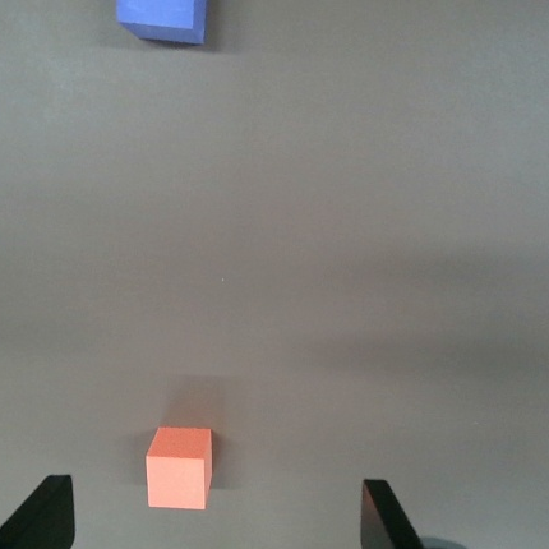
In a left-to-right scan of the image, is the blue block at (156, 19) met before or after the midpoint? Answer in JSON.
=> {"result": "before"}
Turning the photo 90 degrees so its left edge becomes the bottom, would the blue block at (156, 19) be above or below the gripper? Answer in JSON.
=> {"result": "below"}
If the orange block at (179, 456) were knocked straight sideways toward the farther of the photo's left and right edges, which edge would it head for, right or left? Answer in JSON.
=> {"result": "right"}
